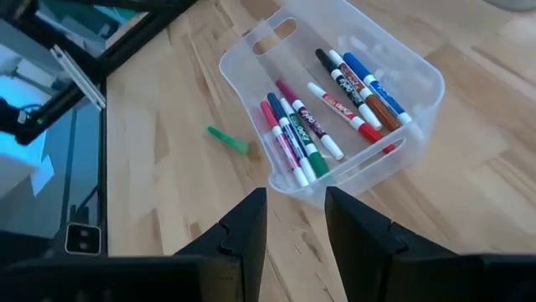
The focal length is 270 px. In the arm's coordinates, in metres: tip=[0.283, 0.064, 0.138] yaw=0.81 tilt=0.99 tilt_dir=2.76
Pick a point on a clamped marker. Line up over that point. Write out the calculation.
Clamped marker: at (265, 106)
Where the gripper would land: (376, 254)
Error right in the image ≈ -0.094 m
Error up in the image ≈ 0.177 m
Image right, in the arm's axes = (cos(yaw), sin(yaw)) = (cos(0.81), sin(0.81)) = (0.689, 0.724)
Image up, in the arm's axes = (-sin(yaw), cos(yaw)) = (-0.724, 0.689)
Move = error right × image right + error up × image up = -0.094 × (0.689, 0.724) + 0.177 × (-0.724, 0.689) = (-0.193, 0.054) m
Target = tip + move = (0.283, 0.064) + (-0.193, 0.054) = (0.090, 0.118) m
Distance to move = √((-0.193)² + 0.054²) = 0.200 m
Lined up before moving (within 0.02 m)? 0.200 ≥ 0.02, so no
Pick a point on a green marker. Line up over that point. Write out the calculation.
Green marker: at (235, 143)
Where the gripper would land: (376, 254)
Error right in the image ≈ -0.141 m
Error up in the image ≈ 0.143 m
Image right, in the arm's axes = (cos(yaw), sin(yaw)) = (cos(0.81), sin(0.81)) = (0.689, 0.724)
Image up, in the arm's axes = (-sin(yaw), cos(yaw)) = (-0.724, 0.689)
Move = error right × image right + error up × image up = -0.141 × (0.689, 0.724) + 0.143 × (-0.724, 0.689) = (-0.201, -0.004) m
Target = tip + move = (0.283, 0.064) + (-0.201, -0.004) = (0.082, 0.060) m
Distance to move = √((-0.201)² + (-0.004)²) = 0.201 m
Lined up before moving (within 0.02 m)? 0.201 ≥ 0.02, so no
